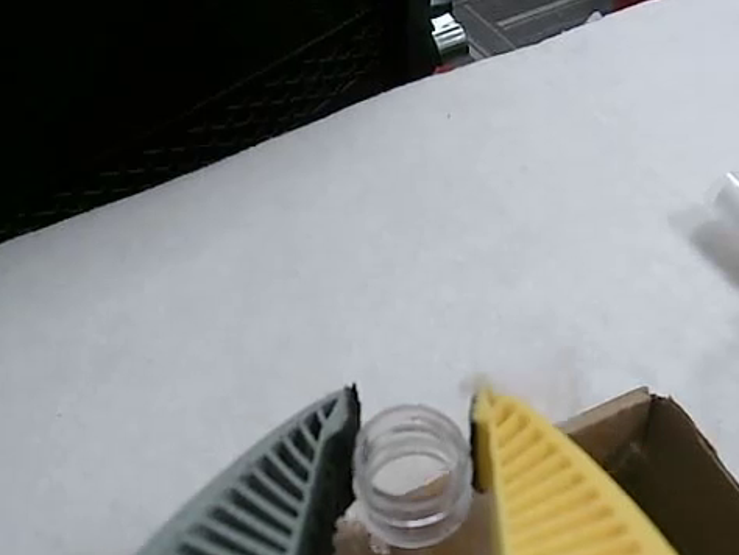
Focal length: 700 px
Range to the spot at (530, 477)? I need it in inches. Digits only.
4.2
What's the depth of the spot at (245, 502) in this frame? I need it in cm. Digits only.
10.0
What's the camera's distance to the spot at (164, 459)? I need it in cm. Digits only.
26.4
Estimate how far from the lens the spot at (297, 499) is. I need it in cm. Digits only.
10.4
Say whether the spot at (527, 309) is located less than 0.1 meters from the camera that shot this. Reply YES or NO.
NO.
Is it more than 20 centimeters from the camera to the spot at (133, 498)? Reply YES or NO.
YES.
